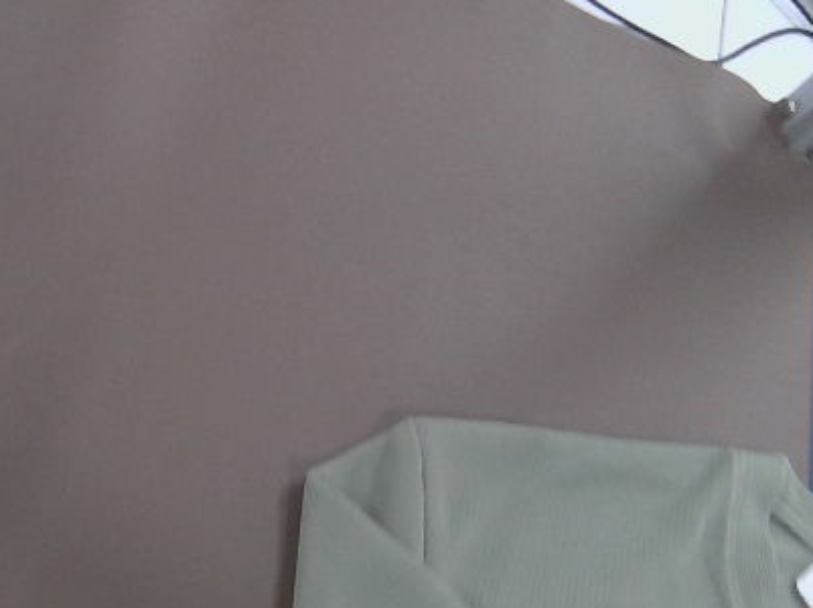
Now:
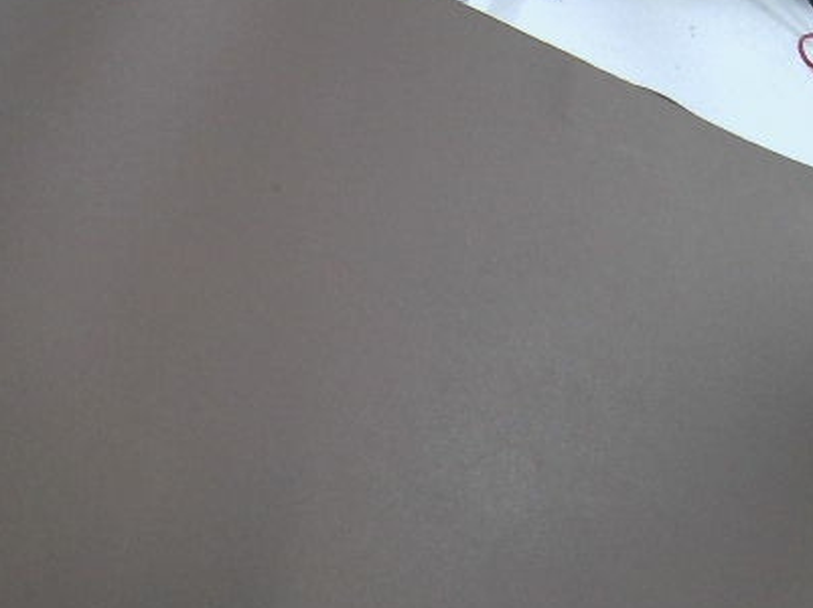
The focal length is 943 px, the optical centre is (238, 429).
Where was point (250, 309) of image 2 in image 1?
[258, 134]
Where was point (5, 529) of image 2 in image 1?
[114, 258]
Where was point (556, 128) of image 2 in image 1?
[472, 17]
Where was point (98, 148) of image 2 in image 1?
[157, 27]
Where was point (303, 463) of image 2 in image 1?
[291, 230]
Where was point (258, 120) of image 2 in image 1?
[262, 9]
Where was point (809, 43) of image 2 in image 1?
out of view
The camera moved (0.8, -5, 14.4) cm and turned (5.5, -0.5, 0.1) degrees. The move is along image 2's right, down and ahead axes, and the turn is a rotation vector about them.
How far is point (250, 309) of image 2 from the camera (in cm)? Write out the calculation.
Same point in image 1: (258, 134)
Lens distortion: small
Corrected for the turn = (258, 134) rotated by (-5.5, 0.5, -0.1) degrees = (265, 231)
Shift in y = 231 - 309 = -78 px
Pixels from centre = 231 - 429 = -198 px
Depth = (focal length · move down - pixels from centre · move ahead) / shift = (943 · (-5) - (-198) · 14.4) / (-78) = (-4715 - (-2851.2)) / (-78) = -1863.8 / (-78) = 23.9 cm
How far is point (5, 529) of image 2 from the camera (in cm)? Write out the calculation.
Same point in image 1: (114, 258)
Lens distortion: small
Corrected for the turn = (114, 258) rotated by (-5.5, 0.5, -0.1) degrees = (124, 351)
Shift in y = 351 - 529 = -178 px
Pixels from centre = 351 - 429 = -78 px
Depth = (focal length · move down - pixels from centre · move ahead) / shift = (943 · (-5) - (-78) · 14.4) / (-178) = (-4715 - (-1123.2)) / (-178) = -3591.8 / (-178) = 20.2 cm
